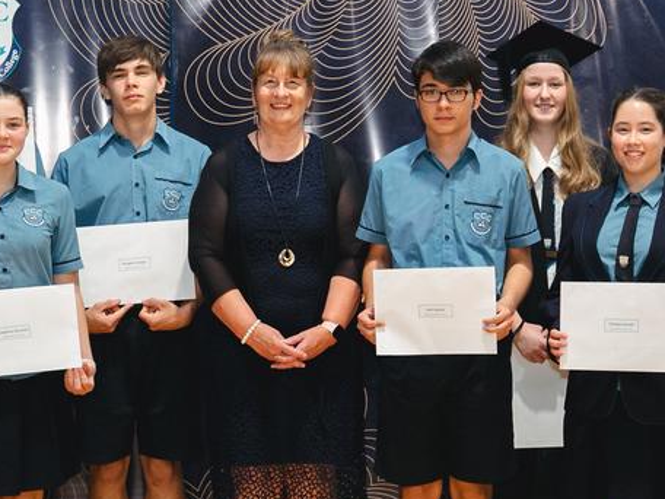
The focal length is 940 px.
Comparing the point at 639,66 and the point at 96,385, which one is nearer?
the point at 96,385

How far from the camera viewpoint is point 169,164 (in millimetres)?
3545

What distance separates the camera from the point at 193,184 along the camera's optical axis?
356cm

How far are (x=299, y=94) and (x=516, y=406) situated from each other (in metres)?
1.39

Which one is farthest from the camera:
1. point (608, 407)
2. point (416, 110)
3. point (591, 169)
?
point (416, 110)

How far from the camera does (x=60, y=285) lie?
3.09 m

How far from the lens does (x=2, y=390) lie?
10.1 feet

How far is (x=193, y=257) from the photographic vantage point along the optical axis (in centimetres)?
324

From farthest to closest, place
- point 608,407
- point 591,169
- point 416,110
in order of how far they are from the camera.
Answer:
point 416,110 > point 591,169 > point 608,407

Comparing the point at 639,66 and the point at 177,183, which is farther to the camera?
the point at 639,66

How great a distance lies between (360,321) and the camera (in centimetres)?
311

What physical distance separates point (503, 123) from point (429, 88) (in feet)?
4.02

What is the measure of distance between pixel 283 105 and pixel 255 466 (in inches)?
48.4

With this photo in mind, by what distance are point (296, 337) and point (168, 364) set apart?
583 millimetres

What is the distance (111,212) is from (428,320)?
1264 millimetres

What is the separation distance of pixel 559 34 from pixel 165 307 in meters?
1.80

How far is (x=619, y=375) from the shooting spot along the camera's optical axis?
2938 millimetres

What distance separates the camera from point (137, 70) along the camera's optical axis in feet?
11.5

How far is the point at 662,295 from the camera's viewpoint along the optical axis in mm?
2840

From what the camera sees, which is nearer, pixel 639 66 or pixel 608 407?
pixel 608 407

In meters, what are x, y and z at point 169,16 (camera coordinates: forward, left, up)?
(4.17, 0.72, 1.03)

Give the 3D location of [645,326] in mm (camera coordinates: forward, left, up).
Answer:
(2868, -957, -234)

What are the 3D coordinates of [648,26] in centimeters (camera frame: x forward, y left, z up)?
(425, -143, 101)
